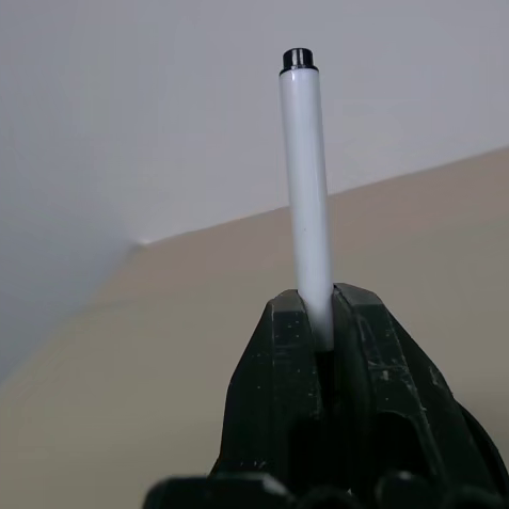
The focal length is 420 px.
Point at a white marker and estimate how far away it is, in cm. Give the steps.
Pixel: (305, 190)
Edge pixels: (296, 48), (320, 348)
Size in pixels = √((320 − 296)² + (348 − 48)²) = 301 px
Physical size ≈ 6.2 cm
Depth = focal length × physical size / size in pixels = 420 × 6.2 / 301 = 8.7 cm
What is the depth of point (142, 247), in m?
0.743
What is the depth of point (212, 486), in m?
0.050
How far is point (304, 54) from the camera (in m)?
0.085
